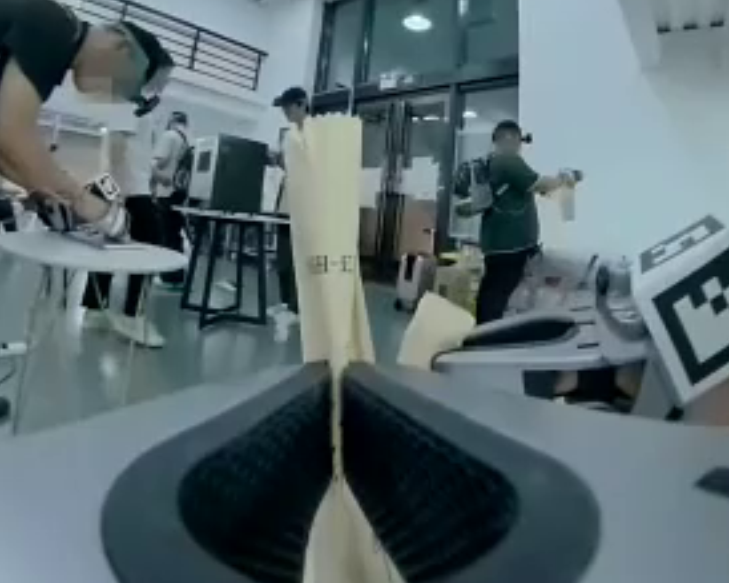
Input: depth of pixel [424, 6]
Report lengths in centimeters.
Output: The camera is 423.0 cm from pixel [424, 6].
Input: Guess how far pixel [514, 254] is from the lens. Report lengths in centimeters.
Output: I'd estimate 275.5 cm.
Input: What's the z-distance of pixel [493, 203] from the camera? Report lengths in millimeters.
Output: Depth: 2687 mm.
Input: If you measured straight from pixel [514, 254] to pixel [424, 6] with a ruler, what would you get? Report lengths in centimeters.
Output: Just about 365.1 cm.
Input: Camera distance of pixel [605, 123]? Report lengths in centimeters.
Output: 298.9 cm from the camera.
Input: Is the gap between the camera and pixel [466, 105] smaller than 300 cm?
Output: nope
